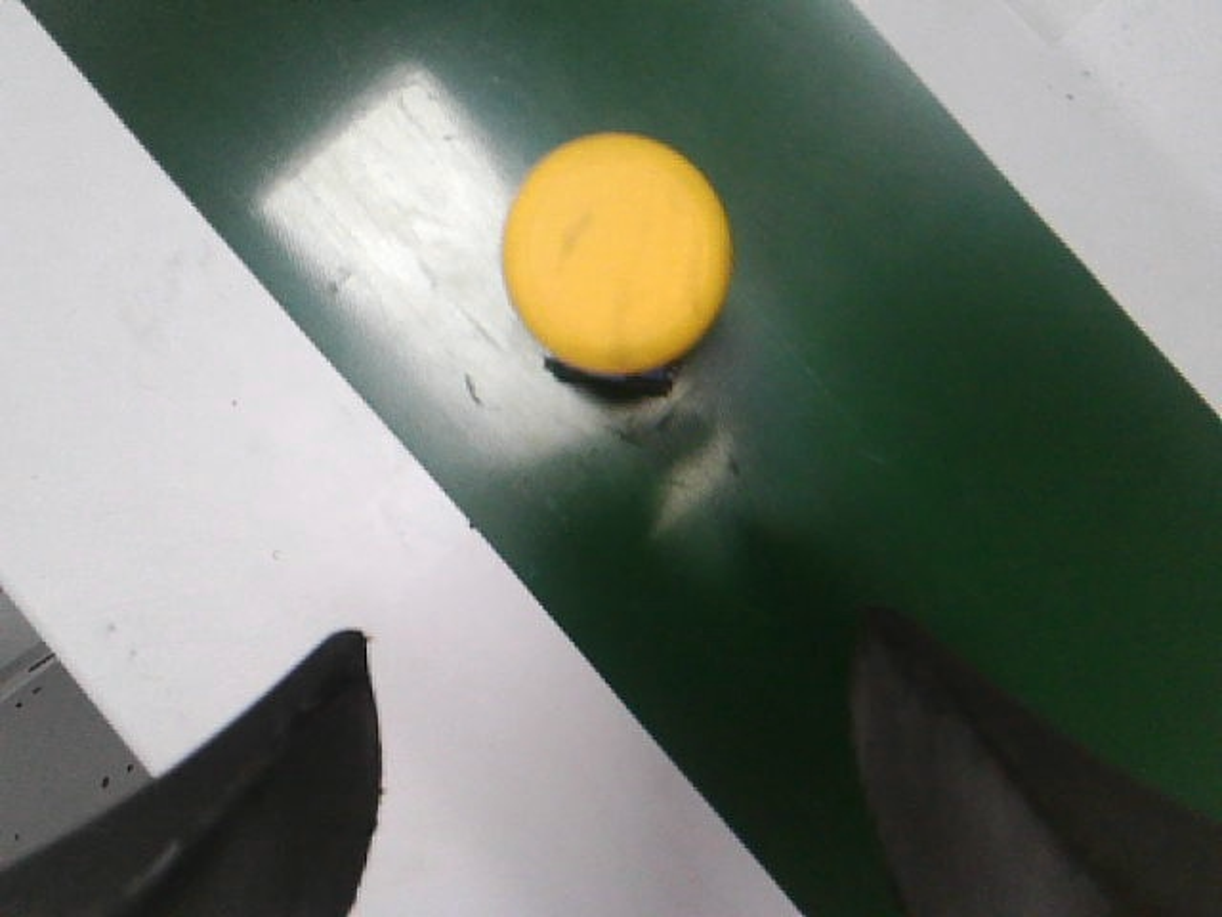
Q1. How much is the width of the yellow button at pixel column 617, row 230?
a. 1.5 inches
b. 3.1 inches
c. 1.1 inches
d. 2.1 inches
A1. a. 1.5 inches

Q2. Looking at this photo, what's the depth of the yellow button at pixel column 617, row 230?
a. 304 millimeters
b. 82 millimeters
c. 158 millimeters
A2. c. 158 millimeters

